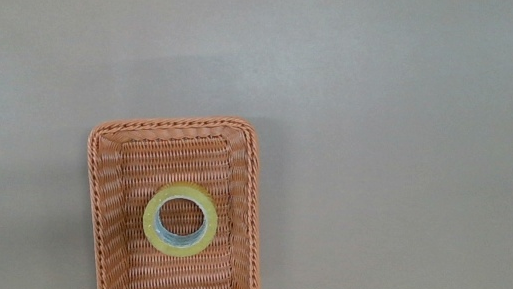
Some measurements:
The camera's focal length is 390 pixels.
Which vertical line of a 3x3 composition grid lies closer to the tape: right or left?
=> left
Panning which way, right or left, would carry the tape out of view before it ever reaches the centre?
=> right
